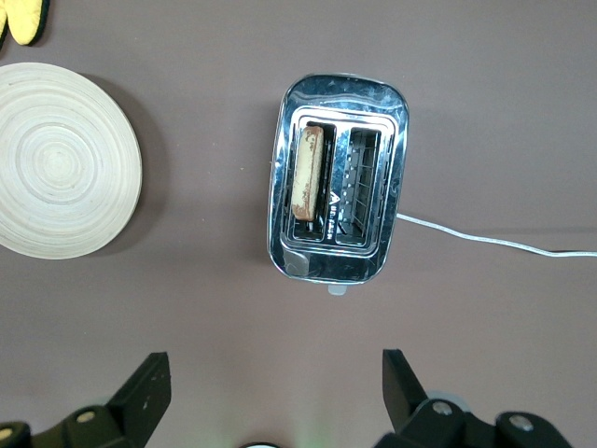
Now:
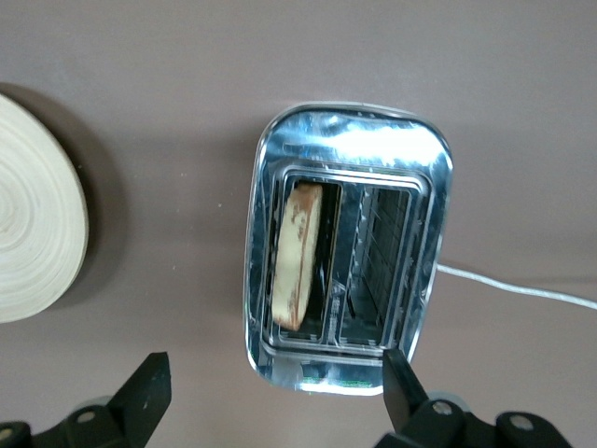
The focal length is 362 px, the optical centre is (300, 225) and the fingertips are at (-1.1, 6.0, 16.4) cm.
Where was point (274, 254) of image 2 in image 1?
[291, 172]
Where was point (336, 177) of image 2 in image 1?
[332, 121]
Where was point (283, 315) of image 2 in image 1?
[299, 203]
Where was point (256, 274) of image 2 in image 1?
[279, 187]
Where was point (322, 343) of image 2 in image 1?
[323, 241]
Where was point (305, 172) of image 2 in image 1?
[313, 117]
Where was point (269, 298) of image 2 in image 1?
[286, 206]
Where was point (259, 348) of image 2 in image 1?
[279, 242]
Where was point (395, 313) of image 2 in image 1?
[374, 219]
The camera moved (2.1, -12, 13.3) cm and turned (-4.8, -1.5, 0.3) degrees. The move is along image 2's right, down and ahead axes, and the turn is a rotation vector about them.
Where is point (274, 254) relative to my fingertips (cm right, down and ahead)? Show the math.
Same point in image 1: (291, 172)
Lens distortion: small
Without the rotation = (291, 172) rotated by (4.8, 1.5, -0.3) degrees = (300, 141)
Parallax in y = 141 − 254 = -113 px
Pixels from centre = 141 − 225 = -84 px
Depth = (focal length × move down − pixels from centre × move ahead) ÷ parallax = (362 × (-12) − (-84) × 13.3) ÷ (-113) = (-4344 − (-1117.2)) ÷ (-113) = -3226.8 ÷ (-113) = 28.6 cm
Right of the camera = (x − centre x) × depth ÷ focal length = (274 − 300) × 28.6 ÷ 362 = -2.1 cm
Down from the camera = (y − centre y) × depth ÷ focal length = (254 − 225) × 28.6 ÷ 362 = 2.3 cm
Offset = (right, down, depth) − fingertips = (-2.1, 2.3, 28.6) − (-1.1, 6.0, 16.4) = (-1.0, -3.7, 12.2) cm
Between the fingers? no
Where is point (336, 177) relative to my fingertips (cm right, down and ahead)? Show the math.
Same point in image 1: (332, 121)
Lens distortion: small
Without the rotation = (332, 121) rotated by (4.8, 1.5, -0.3) degrees = (342, 87)
Parallax in y = 87 − 177 = -90 px
Pixels from centre = 87 − 225 = -138 px
Depth = (focal length × move down − pixels from centre × move ahead) ÷ parallax = (362 × (-12) − (-138) × 13.3) ÷ (-90) = (-4344 − (-1835.4)) ÷ (-90) = -2508.6 ÷ (-90) = 27.9 cm
Right of the camera = (x − centre x) × depth ÷ focal length = (336 − 300) × 27.9 ÷ 362 = 2.8 cm
Down from the camera = (y − centre y) × depth ÷ focal length = (177 − 225) × 27.9 ÷ 362 = -3.7 cm
Offset = (right, down, depth) − fingertips = (2.8, -3.7, 27.9) − (-1.1, 6.0, 16.4) = (3.9, -9.7, 11.5) cm
Between the fingers? no
